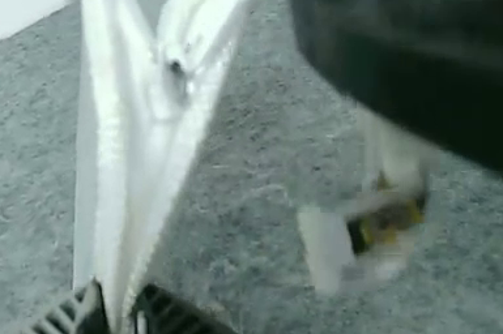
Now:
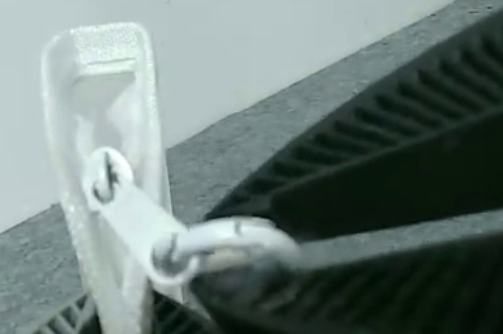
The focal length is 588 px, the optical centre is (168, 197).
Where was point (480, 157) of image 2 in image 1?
moved
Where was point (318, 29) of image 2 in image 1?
out of view
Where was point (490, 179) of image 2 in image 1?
moved
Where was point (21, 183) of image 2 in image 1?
out of view
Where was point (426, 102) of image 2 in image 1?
moved
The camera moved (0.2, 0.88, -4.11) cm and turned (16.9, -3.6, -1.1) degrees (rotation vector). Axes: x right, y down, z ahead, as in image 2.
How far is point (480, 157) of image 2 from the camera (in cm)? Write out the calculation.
Same point in image 1: it moved, so can't triangulate
Estimated depth ≈ 8.8 cm
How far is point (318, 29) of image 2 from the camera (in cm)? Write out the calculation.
Same point in image 1: out of view, so can't triangulate
Estimated depth ≈ 57.8 cm
